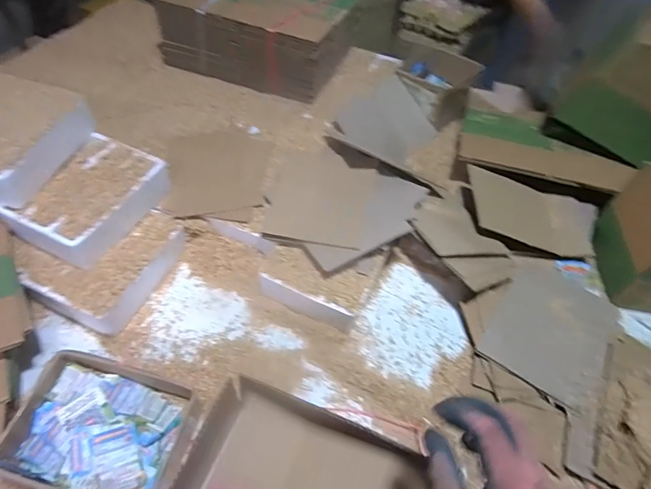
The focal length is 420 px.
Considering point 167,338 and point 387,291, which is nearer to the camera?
point 167,338

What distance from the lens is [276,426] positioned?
1.482ft

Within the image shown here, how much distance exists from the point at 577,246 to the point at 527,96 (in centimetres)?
46.3

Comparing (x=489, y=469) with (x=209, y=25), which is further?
(x=209, y=25)

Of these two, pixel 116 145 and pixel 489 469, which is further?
pixel 116 145

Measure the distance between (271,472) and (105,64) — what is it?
107.0 centimetres

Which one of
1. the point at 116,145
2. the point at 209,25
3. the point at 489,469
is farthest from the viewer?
the point at 209,25

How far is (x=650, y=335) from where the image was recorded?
81.1 cm

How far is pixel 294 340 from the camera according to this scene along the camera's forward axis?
0.714 metres

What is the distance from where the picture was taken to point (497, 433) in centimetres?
29.6

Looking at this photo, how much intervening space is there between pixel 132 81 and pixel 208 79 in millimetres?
186

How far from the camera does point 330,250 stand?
73.3 centimetres

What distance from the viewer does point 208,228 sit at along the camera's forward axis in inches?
31.10

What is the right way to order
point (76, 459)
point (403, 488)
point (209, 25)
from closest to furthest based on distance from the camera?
1. point (403, 488)
2. point (76, 459)
3. point (209, 25)

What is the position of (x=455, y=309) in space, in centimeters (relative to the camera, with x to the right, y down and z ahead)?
(23.5, 12.3, 79.0)

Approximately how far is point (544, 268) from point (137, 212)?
2.613 feet

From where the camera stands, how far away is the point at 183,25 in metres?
0.991

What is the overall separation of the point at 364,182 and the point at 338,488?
1.787ft

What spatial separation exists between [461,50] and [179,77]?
1331 mm

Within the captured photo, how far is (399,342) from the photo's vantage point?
0.740m

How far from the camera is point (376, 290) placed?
0.798 metres

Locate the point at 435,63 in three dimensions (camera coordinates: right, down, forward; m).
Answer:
(0.272, -0.458, 1.137)

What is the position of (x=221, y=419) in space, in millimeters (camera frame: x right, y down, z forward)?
(-118, 197, 446)
